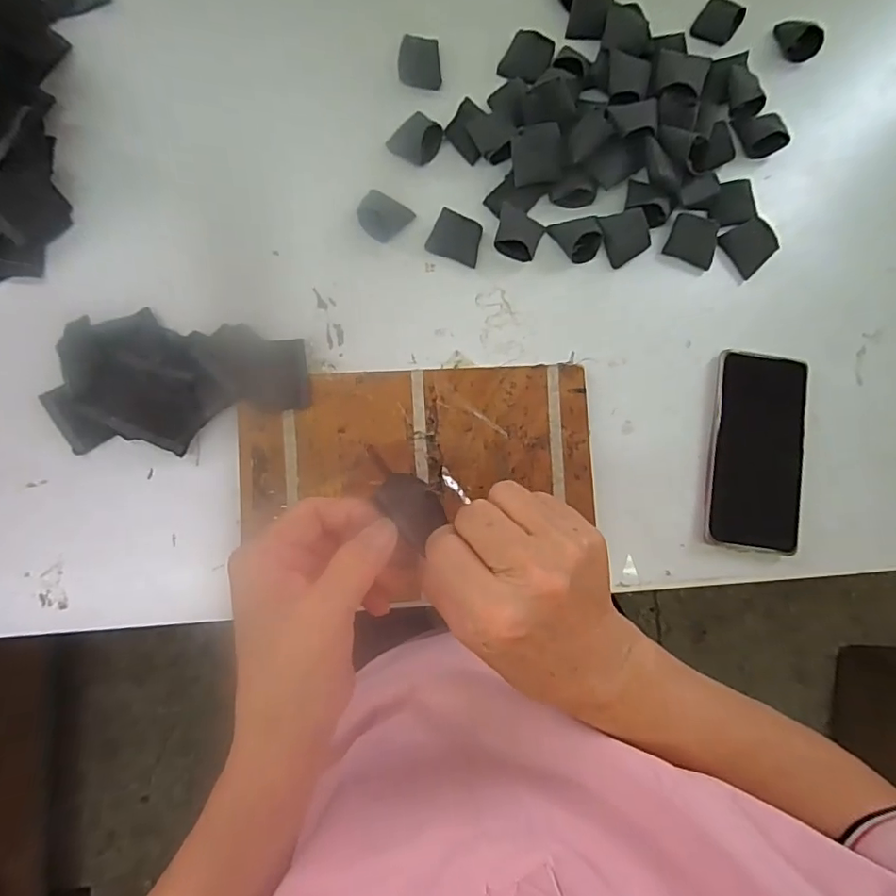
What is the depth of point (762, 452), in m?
0.438
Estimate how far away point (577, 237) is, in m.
0.431
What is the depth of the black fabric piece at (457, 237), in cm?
44.1
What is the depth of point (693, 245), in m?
0.454
